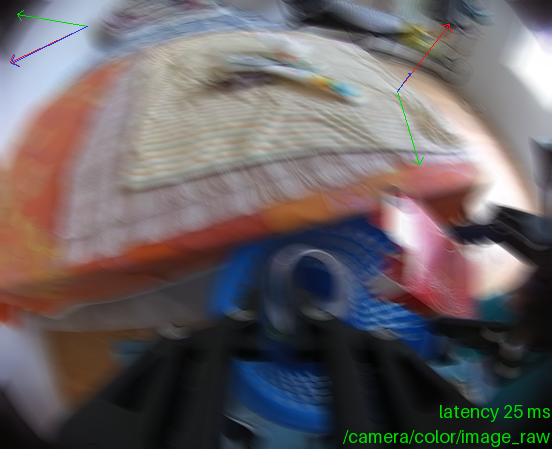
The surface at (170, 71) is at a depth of 249 millimetres.
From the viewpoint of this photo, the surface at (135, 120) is 191 millimetres away.
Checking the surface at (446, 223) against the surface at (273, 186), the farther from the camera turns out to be the surface at (446, 223).
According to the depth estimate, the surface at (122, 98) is 219 millimetres from the camera.
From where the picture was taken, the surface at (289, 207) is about 166 millimetres away.
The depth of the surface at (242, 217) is 157 millimetres.
